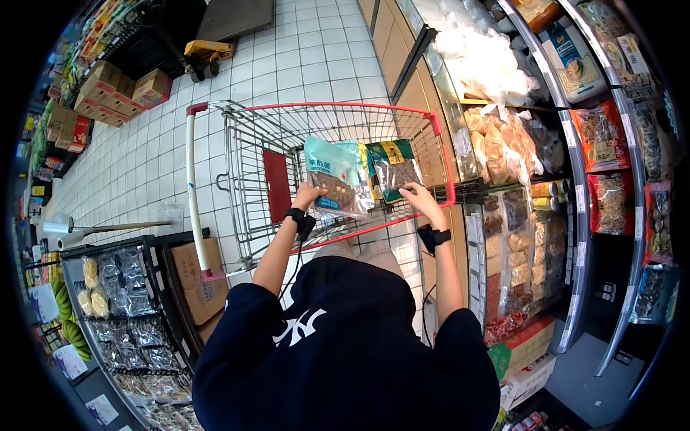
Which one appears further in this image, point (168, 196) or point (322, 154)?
point (168, 196)

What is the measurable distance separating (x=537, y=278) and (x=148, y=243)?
188.0 centimetres

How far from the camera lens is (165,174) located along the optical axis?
1.41 meters

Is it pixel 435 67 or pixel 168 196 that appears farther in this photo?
pixel 168 196

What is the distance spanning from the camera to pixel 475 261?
0.75 metres

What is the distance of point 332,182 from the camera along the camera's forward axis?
2.386ft

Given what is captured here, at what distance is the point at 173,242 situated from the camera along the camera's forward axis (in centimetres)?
95.5

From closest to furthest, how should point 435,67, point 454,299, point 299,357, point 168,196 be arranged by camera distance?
point 299,357
point 454,299
point 435,67
point 168,196

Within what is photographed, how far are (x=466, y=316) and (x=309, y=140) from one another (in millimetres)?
697

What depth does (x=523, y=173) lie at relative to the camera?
0.65 meters

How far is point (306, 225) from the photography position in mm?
550

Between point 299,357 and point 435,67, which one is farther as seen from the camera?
point 435,67

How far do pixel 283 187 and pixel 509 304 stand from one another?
42.51 inches

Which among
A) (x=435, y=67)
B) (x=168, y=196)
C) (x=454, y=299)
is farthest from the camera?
(x=168, y=196)

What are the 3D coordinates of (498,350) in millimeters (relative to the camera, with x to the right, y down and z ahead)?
(719, 673, 734)

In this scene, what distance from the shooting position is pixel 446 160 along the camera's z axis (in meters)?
0.72

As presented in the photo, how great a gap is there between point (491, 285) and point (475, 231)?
255 mm

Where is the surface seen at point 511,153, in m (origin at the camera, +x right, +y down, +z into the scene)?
(0.583, -0.213, 0.622)

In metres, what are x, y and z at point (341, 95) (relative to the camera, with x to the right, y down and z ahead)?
(-0.066, -0.879, 1.506)

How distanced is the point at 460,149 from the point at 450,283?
0.54m

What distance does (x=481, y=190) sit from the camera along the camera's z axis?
663 millimetres

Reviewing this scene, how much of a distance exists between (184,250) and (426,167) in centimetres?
138.0

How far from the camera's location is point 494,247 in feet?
2.39
